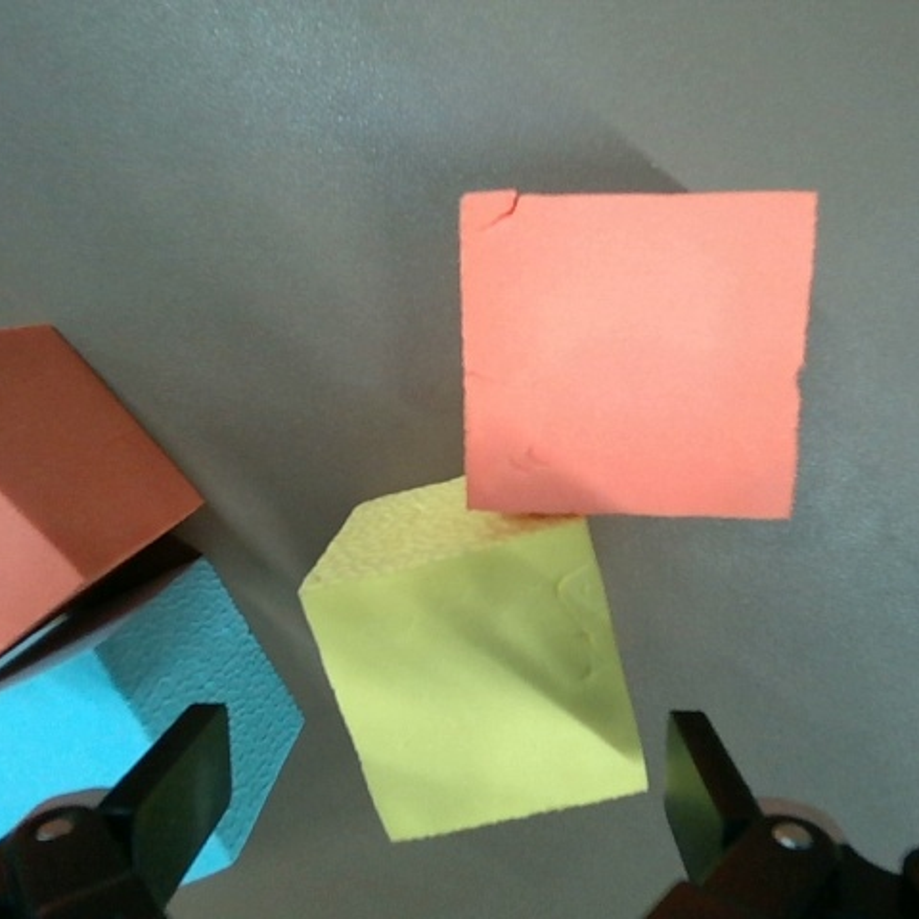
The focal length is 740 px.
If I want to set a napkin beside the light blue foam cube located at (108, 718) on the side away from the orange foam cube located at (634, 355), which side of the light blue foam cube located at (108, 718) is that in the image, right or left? left
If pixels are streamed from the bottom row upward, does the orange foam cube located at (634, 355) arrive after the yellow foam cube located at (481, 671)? yes
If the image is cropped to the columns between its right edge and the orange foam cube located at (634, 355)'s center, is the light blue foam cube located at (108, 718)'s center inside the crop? no
